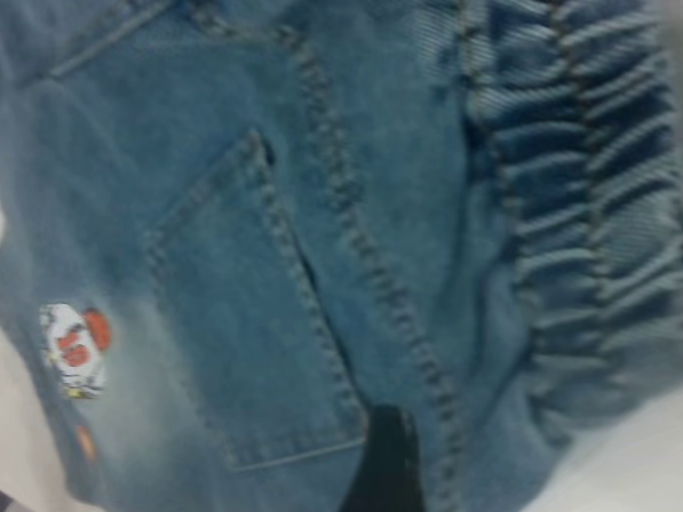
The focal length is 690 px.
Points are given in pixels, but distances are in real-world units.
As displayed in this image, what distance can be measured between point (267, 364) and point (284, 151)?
0.09 metres

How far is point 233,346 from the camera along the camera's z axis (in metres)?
0.30

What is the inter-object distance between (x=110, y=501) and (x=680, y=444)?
41.3 cm

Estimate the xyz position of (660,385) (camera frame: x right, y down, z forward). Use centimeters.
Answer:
(7.6, 3.1, 16.8)

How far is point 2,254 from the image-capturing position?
0.50 metres

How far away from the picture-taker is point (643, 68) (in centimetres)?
15.0

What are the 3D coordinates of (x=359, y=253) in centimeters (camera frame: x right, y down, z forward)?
(0.6, -0.1, 22.4)

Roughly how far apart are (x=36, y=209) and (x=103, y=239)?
83 mm

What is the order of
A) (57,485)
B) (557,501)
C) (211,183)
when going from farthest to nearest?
1. (57,485)
2. (211,183)
3. (557,501)

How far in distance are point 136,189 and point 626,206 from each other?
23.0 cm

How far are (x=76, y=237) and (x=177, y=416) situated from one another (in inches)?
4.67

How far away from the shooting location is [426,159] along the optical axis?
0.20 metres

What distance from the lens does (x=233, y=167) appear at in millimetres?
264

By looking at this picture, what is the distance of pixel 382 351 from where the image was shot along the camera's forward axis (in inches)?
9.03

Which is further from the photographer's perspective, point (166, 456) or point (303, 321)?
point (166, 456)

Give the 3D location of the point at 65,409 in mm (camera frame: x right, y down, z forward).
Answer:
(-199, 111, 499)

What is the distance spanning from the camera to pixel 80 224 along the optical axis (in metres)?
0.38

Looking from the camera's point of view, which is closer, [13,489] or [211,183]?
[211,183]

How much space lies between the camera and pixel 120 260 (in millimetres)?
359

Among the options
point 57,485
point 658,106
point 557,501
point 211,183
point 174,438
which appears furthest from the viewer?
point 57,485

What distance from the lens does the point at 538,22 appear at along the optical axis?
16.1 cm

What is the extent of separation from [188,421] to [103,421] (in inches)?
4.79

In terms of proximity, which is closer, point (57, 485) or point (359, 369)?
point (359, 369)
